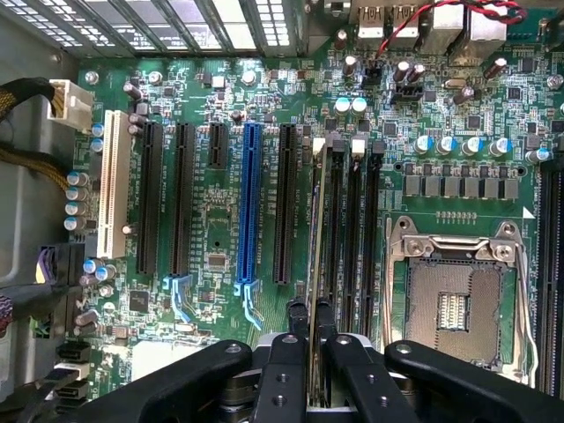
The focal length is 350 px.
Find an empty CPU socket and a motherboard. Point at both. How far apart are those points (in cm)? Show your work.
Empty CPU socket: pixel (455, 300), depth ≈ 19.0 cm
Motherboard: pixel (217, 241), depth ≈ 20.6 cm
Gap in the image plane ≈ 13.7 cm
Depth gap = 20.6 − 19.0 = 1.6 cm
Distance = √(gap in the image plane² + depth gap²) = √(13.7² + 1.6²) = 13.8 cm
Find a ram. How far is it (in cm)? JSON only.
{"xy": [317, 220], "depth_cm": 19.0}
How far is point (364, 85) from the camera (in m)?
0.199
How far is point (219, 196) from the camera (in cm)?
20.7
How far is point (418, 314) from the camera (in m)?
0.191
